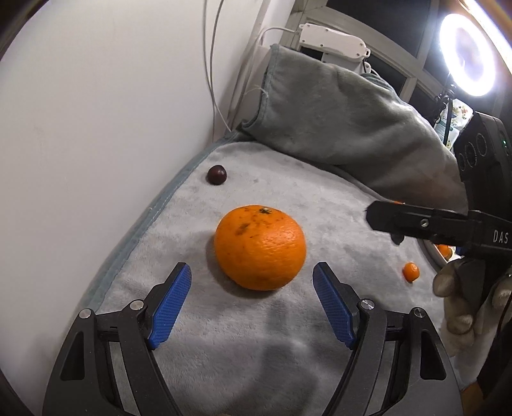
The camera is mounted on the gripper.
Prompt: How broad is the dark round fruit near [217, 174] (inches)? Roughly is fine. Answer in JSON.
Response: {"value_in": 1}

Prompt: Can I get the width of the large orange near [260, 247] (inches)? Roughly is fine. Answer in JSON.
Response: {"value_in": 3}

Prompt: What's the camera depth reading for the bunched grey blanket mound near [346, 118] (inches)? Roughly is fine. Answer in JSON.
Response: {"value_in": 11}

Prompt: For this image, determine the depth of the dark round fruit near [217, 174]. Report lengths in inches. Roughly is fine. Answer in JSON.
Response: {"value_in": 9}

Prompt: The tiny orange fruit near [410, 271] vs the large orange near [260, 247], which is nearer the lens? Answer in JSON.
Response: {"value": "large orange"}

